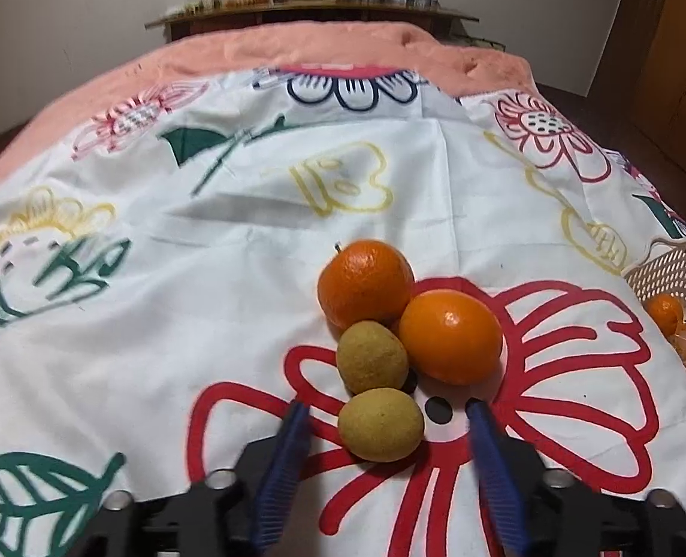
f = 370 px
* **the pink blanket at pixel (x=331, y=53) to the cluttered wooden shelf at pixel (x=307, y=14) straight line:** 169 cm
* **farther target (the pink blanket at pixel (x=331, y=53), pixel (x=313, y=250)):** the pink blanket at pixel (x=331, y=53)
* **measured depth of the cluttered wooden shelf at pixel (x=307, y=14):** 182 cm
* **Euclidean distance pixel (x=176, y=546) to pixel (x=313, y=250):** 14 cm
